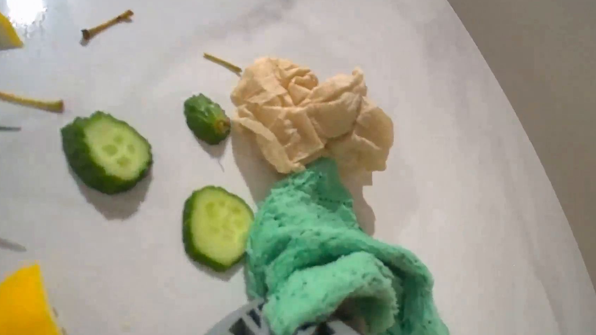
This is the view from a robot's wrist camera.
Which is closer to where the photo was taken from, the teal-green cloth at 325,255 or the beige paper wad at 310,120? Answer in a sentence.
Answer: Of the two, the teal-green cloth at 325,255 and the beige paper wad at 310,120, the one nearest the camera is the teal-green cloth.
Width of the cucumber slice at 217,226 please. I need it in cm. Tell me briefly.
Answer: Width-wise, the cucumber slice at 217,226 comes in at 2.5cm.
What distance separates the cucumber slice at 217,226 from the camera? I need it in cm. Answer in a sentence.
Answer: Measured from the camera, the cucumber slice at 217,226 is 12.1cm away.
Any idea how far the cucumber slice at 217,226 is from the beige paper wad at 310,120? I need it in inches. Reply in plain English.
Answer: Straight-line distance, the cucumber slice at 217,226 to the beige paper wad at 310,120: 2.3in.
